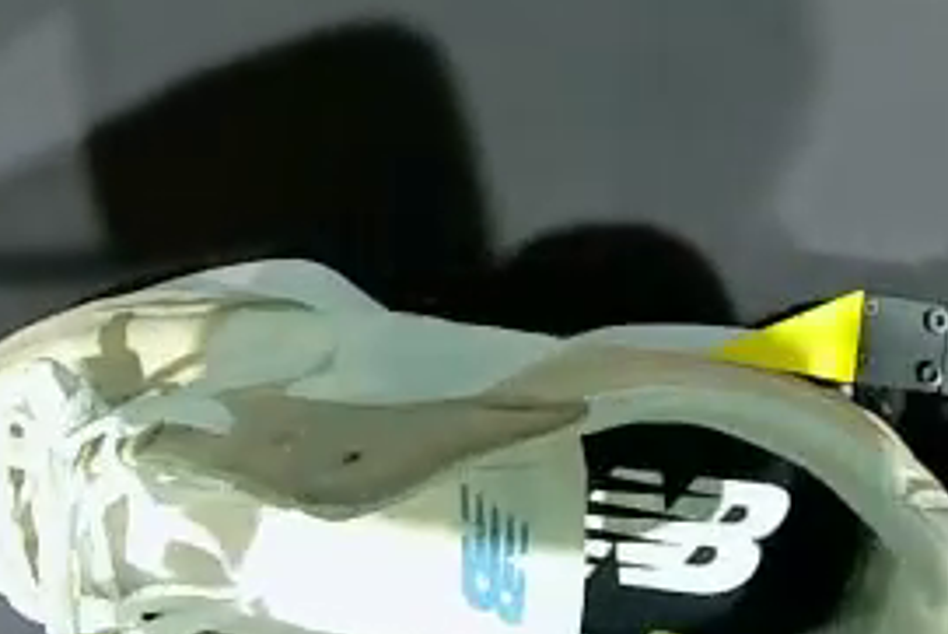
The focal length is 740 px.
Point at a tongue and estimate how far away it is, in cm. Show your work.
Position in the image: (456, 576)
Edges: (243, 556), (582, 556)
Size in pixels = 582 - 243 = 339 px
Physical size ≈ 7.0 cm
Distance from the camera = focal length × physical size / size in pixels = 740 × 7.0 / 339 = 15.3 cm
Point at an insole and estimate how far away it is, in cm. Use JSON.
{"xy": [718, 541], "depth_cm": 16.0}
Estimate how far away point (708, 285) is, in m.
0.196
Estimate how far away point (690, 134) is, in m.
0.191
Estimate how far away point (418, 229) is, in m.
0.211
